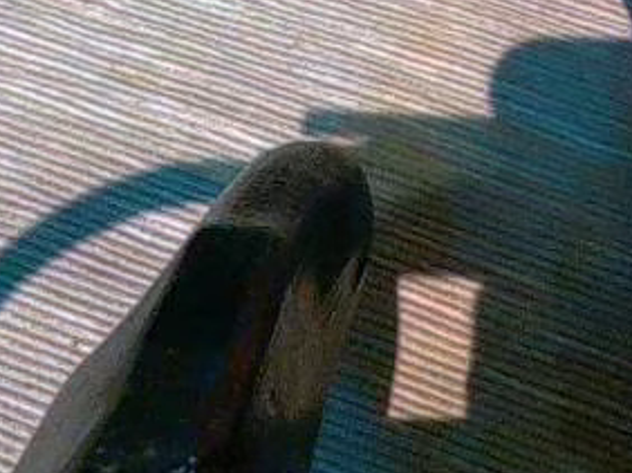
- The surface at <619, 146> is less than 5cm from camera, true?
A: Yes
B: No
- B
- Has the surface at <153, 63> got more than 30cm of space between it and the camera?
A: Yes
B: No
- B
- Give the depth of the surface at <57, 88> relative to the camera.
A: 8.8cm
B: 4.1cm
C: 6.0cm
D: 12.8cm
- D
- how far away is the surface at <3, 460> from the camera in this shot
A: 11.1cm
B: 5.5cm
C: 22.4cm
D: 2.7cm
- A
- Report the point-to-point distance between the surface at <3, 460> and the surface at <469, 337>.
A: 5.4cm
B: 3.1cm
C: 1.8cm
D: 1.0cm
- A
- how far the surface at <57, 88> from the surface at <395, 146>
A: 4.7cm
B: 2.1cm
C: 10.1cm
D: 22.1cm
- A
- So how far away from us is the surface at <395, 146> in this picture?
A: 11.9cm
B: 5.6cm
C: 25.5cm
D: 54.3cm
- A
